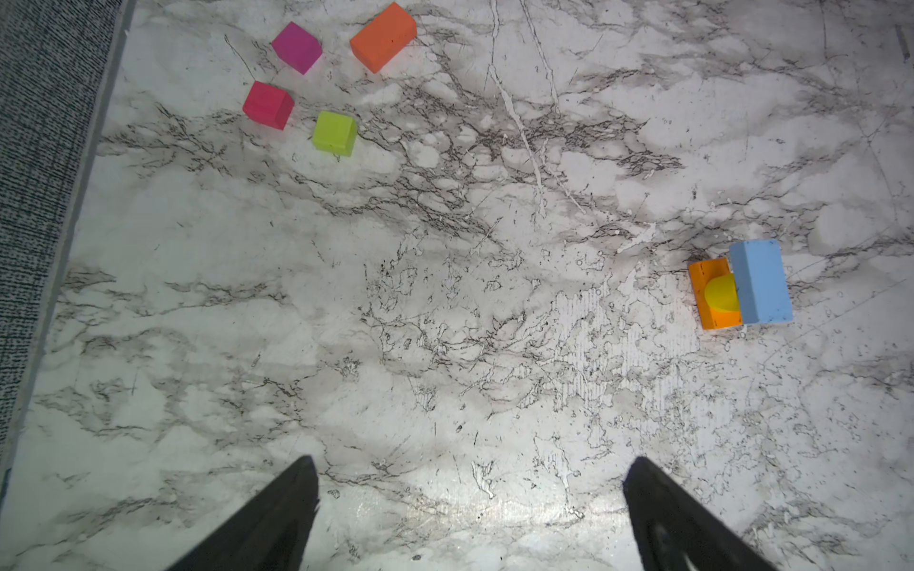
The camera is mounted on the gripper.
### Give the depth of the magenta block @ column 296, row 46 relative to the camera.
Somewhere near 29.8 cm.

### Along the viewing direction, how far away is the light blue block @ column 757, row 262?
The depth is 24.4 cm.

